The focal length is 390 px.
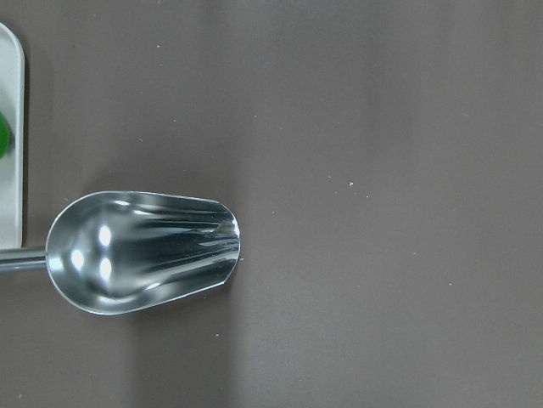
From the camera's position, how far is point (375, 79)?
325 millimetres

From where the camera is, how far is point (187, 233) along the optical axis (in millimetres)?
326

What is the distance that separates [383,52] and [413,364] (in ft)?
0.87

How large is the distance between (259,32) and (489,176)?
0.23m

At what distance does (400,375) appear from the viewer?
0.34 meters

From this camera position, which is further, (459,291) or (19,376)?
(19,376)

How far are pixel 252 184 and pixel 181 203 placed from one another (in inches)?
2.43

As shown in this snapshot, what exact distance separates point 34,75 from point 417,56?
327mm

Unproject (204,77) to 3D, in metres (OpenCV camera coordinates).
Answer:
(-0.058, -0.106, 0.333)

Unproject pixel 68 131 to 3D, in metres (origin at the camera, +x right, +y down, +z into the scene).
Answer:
(-0.178, -0.062, 0.342)

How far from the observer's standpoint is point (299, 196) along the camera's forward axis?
33.5cm

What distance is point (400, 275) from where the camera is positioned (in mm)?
335

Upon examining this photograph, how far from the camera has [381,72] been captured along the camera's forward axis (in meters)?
0.33

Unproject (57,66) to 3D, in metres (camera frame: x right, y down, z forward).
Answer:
(-0.186, -0.117, 0.339)

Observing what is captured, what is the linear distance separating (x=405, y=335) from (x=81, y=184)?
31.0 cm

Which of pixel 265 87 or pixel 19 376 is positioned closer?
pixel 265 87

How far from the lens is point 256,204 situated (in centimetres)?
33.8

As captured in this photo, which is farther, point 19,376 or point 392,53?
point 19,376

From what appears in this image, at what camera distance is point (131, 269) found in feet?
1.04

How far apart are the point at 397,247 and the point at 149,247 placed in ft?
0.68

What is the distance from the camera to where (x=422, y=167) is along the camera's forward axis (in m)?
0.33
